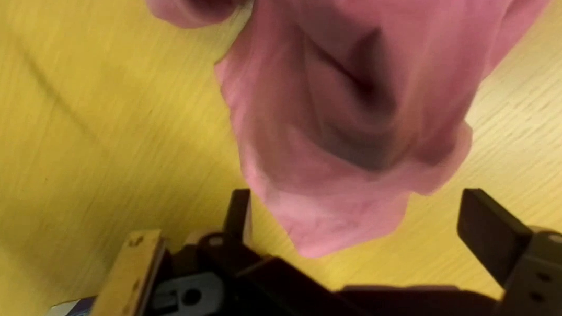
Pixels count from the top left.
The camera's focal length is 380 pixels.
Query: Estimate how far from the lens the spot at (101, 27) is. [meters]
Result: About 0.23 m
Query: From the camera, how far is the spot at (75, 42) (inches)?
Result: About 9 in
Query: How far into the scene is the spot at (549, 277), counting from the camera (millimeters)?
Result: About 90 mm
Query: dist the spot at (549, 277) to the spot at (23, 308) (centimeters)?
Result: About 45 cm
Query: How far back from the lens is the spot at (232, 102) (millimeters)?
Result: About 231 mm
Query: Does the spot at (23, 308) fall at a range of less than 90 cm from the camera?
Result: Yes
